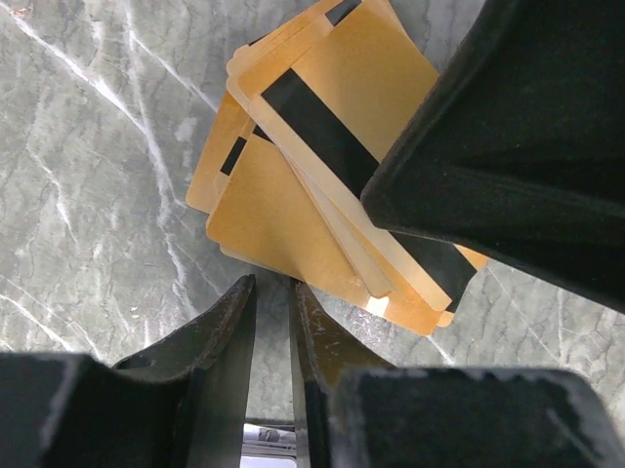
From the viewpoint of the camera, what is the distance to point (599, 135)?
0.229 feet

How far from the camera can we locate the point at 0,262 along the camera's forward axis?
5.39 inches

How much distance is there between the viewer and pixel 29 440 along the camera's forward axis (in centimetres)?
2.9

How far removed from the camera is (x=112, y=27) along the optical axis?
0.13 m

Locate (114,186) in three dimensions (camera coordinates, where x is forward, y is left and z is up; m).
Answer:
(0.139, 0.067, 0.016)

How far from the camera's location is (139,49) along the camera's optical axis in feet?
0.44

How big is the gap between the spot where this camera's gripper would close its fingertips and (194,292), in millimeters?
28

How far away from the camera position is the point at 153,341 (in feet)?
0.49

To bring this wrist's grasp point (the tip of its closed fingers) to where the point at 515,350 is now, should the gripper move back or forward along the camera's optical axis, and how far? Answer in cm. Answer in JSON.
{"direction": "forward", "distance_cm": 2.5}

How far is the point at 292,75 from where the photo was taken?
121 millimetres

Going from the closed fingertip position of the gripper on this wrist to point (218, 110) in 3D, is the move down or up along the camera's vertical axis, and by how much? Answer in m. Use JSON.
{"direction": "up", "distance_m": 0.059}

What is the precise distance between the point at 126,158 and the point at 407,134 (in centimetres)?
9.5

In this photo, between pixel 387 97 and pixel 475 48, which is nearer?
pixel 475 48

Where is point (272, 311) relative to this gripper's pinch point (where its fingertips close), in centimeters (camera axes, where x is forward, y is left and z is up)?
(0.7, 0.1, -1.0)

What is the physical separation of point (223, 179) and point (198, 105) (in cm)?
2.8

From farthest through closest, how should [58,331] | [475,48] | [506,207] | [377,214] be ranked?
[58,331]
[377,214]
[506,207]
[475,48]

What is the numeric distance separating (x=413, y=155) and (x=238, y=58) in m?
0.06

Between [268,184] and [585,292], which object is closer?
[585,292]

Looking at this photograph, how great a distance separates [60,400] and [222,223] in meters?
0.10

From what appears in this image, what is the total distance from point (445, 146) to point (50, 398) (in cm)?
7.9

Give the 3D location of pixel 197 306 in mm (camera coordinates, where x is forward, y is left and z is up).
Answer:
(150, 42, -26)

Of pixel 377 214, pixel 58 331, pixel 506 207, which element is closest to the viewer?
pixel 506 207

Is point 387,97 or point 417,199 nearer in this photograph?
point 417,199

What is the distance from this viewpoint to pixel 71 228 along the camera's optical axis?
5.47 inches

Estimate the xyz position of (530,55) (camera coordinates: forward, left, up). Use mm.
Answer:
(67, -34, 28)

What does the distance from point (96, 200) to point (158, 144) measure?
0.094 ft

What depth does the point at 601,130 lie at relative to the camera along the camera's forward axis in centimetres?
6.9
